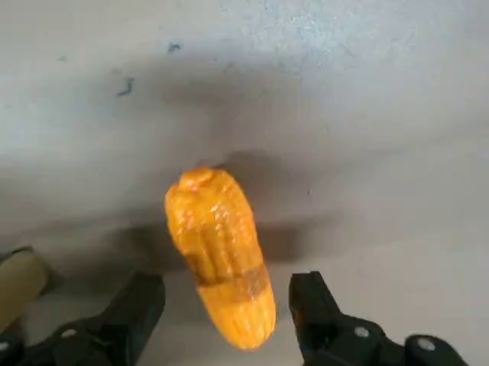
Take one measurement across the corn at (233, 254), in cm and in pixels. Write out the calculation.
True size ≈ 4.0 cm
Opposite edges: (192, 273), (258, 243)
Apparent size = √((258 − 192)² + (273 − 243)²) = 72 px
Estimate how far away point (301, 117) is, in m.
0.17
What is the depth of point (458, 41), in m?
0.15
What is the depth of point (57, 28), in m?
0.15
